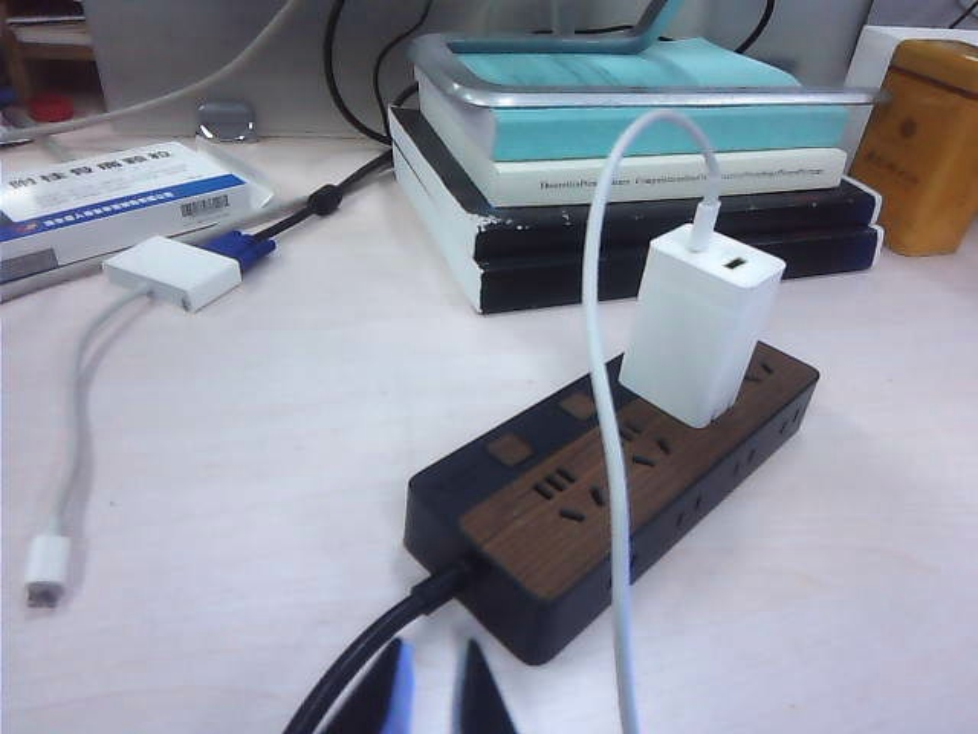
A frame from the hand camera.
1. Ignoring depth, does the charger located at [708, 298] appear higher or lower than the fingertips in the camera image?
higher
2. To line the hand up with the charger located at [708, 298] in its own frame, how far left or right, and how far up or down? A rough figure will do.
8cm right, then 2cm down
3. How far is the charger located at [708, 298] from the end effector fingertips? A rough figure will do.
about 19cm
